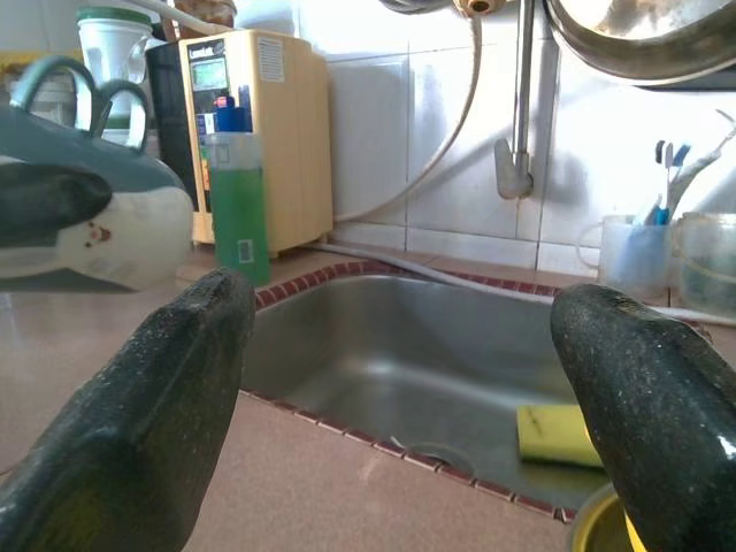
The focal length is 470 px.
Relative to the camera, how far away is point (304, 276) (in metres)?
0.58

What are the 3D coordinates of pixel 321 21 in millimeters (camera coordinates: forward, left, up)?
(681, 68, 368)

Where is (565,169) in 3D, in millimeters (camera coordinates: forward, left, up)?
(553, -236, 121)

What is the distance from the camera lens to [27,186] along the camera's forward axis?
0.573 ft

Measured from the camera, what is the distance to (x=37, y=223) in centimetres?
17.8

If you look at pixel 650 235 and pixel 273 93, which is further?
pixel 273 93

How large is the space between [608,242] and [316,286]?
33.7 cm

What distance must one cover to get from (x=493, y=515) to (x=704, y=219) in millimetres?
353

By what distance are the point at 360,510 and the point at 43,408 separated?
8.85 inches

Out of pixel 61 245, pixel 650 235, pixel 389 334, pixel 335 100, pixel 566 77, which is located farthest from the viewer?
pixel 335 100

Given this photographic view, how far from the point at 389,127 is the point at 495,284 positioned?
276mm

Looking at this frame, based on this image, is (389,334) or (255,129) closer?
(255,129)

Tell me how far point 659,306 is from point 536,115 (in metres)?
0.26

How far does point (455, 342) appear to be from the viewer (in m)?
0.58

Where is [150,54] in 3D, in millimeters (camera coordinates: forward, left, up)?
(656, 310, 307)

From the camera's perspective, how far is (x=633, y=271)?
19.01 inches

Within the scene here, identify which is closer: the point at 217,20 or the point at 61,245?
the point at 61,245

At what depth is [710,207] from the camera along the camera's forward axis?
0.49 m

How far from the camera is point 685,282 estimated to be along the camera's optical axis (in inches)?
17.01

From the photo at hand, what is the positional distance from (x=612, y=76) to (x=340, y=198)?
398 millimetres

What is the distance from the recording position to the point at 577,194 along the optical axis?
1.815ft

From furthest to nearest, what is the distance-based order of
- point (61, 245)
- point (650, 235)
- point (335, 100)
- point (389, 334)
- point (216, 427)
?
point (335, 100), point (389, 334), point (650, 235), point (61, 245), point (216, 427)

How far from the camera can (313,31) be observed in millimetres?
691
